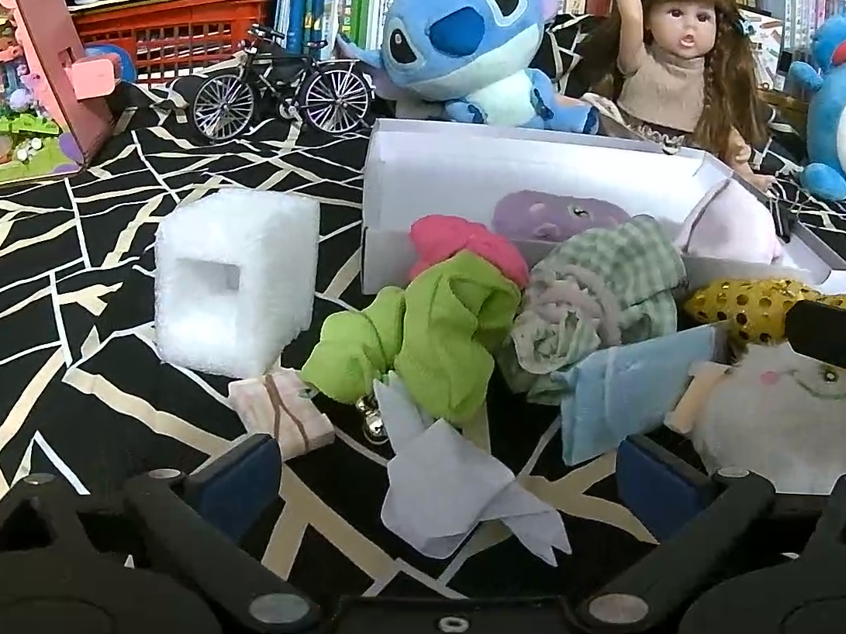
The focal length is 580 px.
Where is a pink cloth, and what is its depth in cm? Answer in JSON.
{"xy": [464, 246], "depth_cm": 19.7}
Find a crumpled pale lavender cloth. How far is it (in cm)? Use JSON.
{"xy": [457, 487], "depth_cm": 16.1}
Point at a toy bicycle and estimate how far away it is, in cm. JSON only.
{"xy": [282, 87], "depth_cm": 51.7}
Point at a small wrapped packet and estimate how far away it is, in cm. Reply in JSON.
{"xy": [282, 413], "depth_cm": 19.4}
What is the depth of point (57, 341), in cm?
22.4
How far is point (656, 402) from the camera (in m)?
0.210
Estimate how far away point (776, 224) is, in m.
0.380
